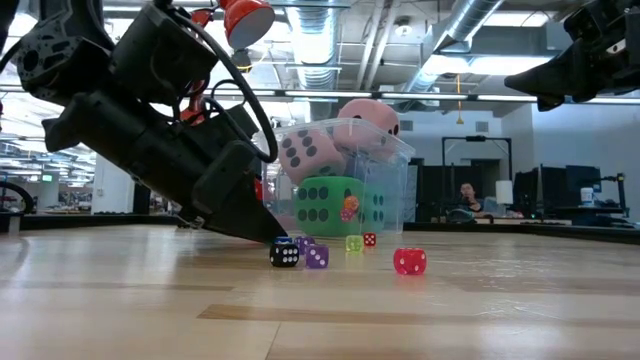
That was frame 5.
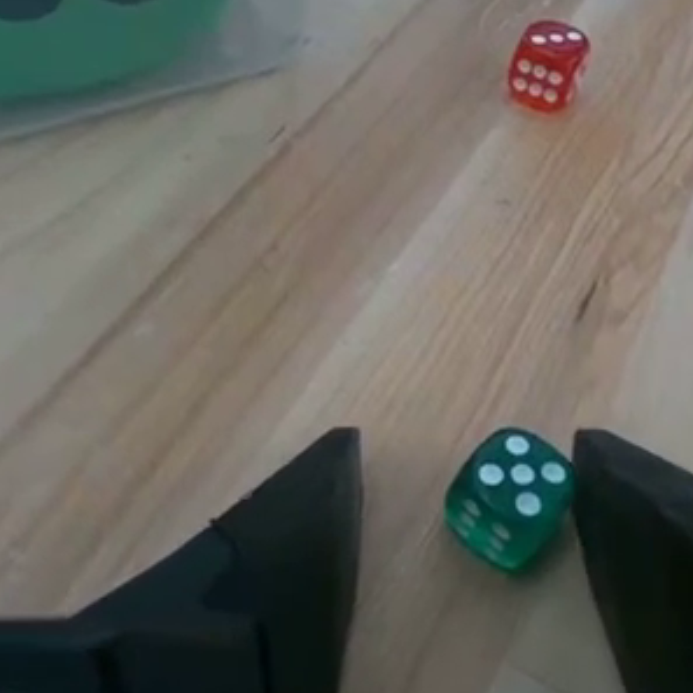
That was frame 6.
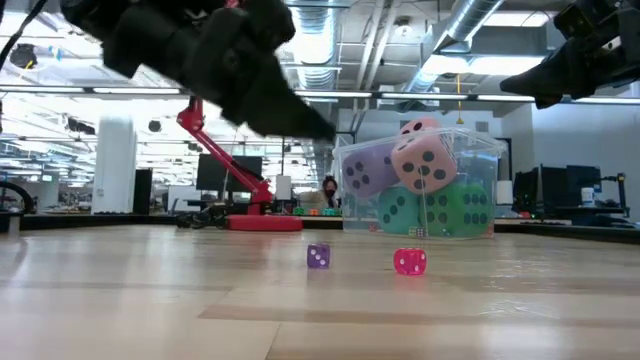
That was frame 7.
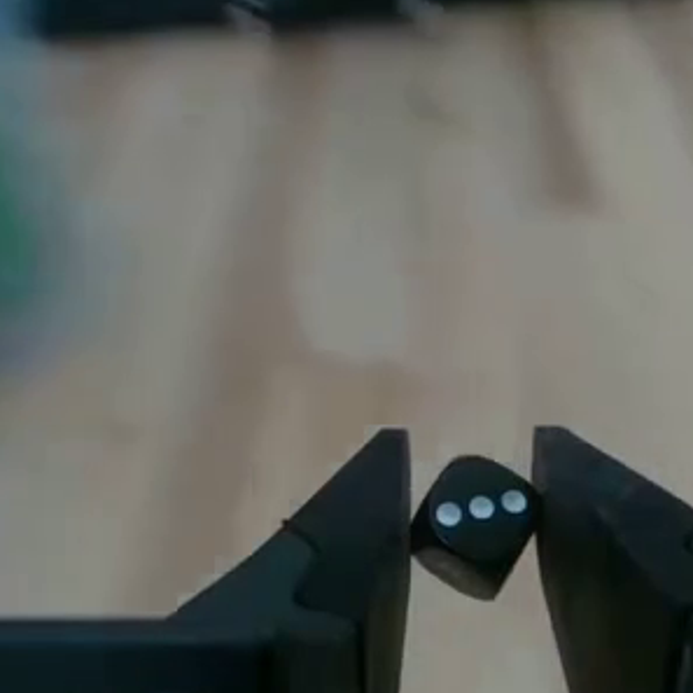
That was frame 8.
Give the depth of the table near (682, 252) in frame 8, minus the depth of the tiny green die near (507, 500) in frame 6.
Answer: 19.8 centimetres.
